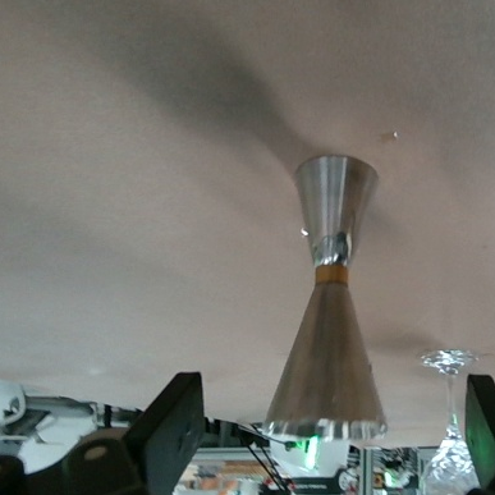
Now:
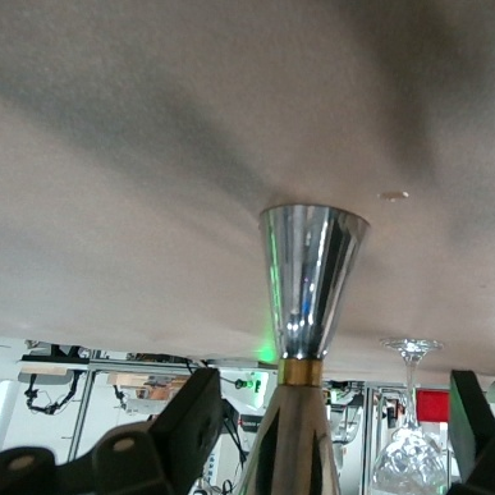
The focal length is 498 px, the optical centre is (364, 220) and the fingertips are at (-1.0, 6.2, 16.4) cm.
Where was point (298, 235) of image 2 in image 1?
[324, 189]
